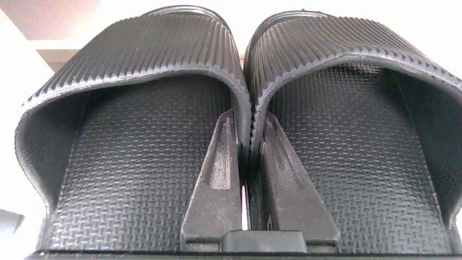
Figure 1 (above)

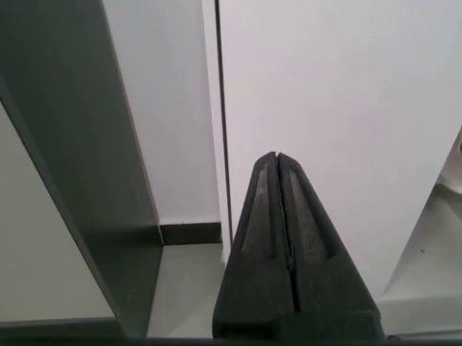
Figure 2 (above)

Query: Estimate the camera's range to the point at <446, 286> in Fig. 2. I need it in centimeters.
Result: roughly 54.8 cm
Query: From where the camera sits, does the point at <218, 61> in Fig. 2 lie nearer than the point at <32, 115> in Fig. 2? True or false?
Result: true
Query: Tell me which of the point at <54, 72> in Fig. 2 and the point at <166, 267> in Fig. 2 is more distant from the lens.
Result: the point at <166, 267> in Fig. 2
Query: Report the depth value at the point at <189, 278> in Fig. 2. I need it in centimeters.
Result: roughly 75.4 cm
